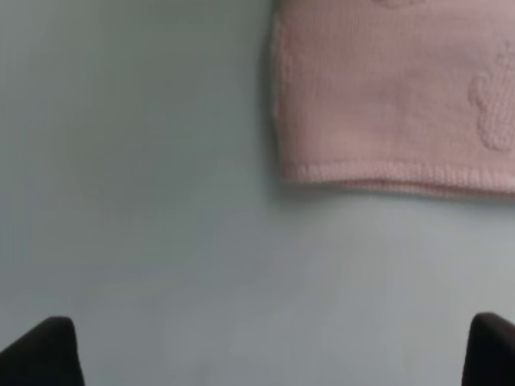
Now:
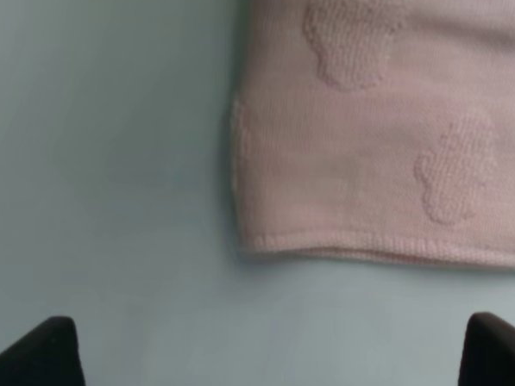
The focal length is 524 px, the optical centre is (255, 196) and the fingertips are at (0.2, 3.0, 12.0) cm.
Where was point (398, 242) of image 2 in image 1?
[450, 173]
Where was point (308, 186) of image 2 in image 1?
[353, 112]
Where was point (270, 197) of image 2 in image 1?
[313, 124]
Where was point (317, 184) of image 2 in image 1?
[363, 110]
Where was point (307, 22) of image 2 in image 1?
out of view
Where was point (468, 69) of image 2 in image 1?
out of view
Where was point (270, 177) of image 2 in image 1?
[314, 101]
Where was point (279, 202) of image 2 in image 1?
[322, 129]
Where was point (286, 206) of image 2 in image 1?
[330, 133]
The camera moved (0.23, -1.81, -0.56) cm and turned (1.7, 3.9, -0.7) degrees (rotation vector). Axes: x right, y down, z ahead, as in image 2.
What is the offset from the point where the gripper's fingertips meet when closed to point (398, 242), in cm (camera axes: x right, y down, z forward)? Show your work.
Same point in image 1: (450, 173)
Lens distortion: small
Corrected for the turn = (450, 173) rotated by (-1.7, -3.9, 0.7) degrees = (410, 191)
Disparity in y = 191 − 242 = -51 px
Pixels from centre = 191 − 196 = -5 px
Depth = (focal length × move down − pixels from centre × move ahead) / disparity = (524 × (-1.81) − (-5) × (-0.56)) / (-51) = (-948.44 − 2.8) / (-51) = -951.24 / (-51) = 18.7 cm
Right of the camera = (x − centre x) × depth / focal length = (398 − 255) × 18.7 / 524 = 5.1 cm
Down from the camera = (y − centre y) × depth / focal length = (242 − 196) × 18.7 / 524 = 1.6 cm
Offset = (right, down, depth) − fingertips = (5.1, 1.6, 18.7) − (0.2, 3.0, 12.0) = (4.9, -1.4, 6.7) cm
Between the fingers? no
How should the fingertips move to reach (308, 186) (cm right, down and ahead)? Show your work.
Same point in image 1: (353, 112)
Lens distortion: small
Corrected for the turn = (353, 112) rotated by (-1.7, -3.9, 0.7) degrees = (317, 130)
Disparity in y = 130 − 186 = -56 px
Pixels from centre = 130 − 196 = -66 px
Depth = (focal length × move down − pixels from centre × move ahead) / disparity = (524 × (-1.81) − (-66) × (-0.56)) / (-56) = (-948.44 − 36.96) / (-56) = -985.4 / (-56) = 17.6 cm
Right of the camera = (x − centre x) × depth / focal length = (308 − 255) × 17.6 / 524 = 1.8 cm
Down from the camera = (y − centre y) × depth / focal length = (186 − 196) × 17.6 / 524 = -0.3 cm
Offset = (right, down, depth) − fingertips = (1.8, -0.3, 17.6) − (0.2, 3.0, 12.0) = (1.6, -3.3, 5.6) cm
Between the fingers? no
